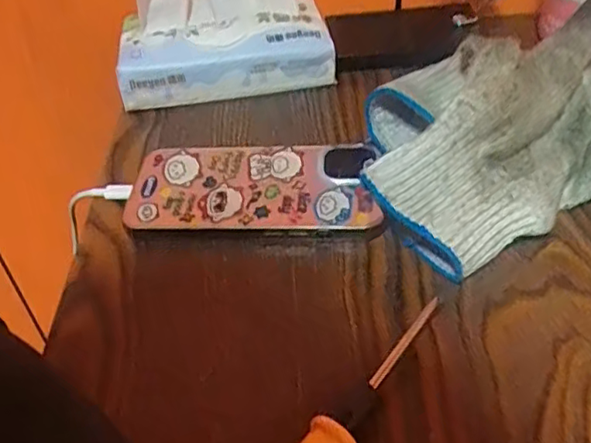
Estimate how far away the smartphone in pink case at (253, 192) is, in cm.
34.2
